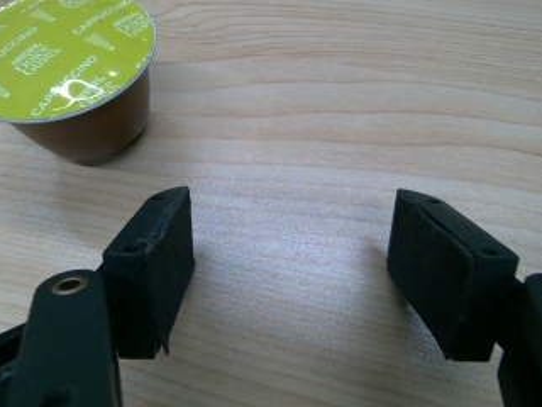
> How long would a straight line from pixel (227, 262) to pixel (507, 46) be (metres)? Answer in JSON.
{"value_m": 0.148}
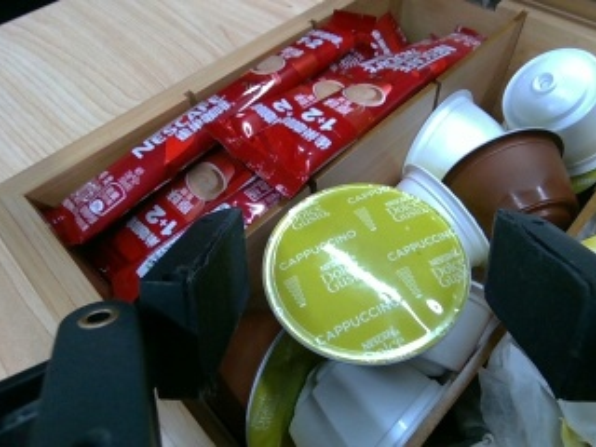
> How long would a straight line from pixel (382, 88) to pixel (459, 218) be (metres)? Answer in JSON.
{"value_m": 0.056}
